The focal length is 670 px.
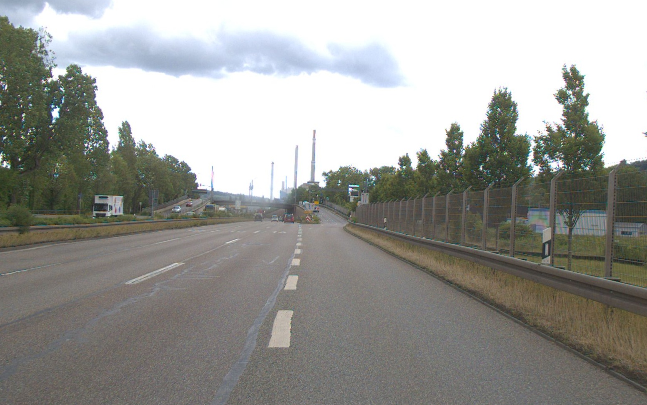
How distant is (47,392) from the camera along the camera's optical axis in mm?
5779

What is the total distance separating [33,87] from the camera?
79933 millimetres

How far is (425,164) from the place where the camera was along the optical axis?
144ft

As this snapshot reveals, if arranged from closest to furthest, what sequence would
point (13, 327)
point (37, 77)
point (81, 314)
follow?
1. point (13, 327)
2. point (81, 314)
3. point (37, 77)

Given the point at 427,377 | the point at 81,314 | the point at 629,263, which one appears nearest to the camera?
the point at 427,377

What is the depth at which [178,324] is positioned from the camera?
31.0 feet

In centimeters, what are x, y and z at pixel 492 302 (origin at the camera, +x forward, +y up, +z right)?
(1123, -160, 286)

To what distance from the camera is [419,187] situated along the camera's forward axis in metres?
43.5

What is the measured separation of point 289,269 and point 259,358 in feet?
37.0

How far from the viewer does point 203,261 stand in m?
21.2

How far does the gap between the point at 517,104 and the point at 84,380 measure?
2495 centimetres

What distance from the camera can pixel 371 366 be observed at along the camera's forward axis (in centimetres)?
684

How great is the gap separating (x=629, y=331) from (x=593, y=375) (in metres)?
1.39

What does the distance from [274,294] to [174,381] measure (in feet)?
22.4

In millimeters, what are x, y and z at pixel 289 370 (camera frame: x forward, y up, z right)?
(6619, -1577, -335)

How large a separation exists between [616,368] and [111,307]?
7667mm

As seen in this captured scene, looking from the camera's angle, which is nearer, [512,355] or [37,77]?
[512,355]

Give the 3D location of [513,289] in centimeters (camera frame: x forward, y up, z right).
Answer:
(1171, -146, 335)

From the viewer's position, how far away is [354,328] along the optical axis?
9.12 metres

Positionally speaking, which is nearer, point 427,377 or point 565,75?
point 427,377

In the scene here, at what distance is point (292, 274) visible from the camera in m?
17.1

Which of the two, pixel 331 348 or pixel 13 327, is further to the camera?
pixel 13 327

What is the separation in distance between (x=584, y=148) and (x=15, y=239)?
805 inches
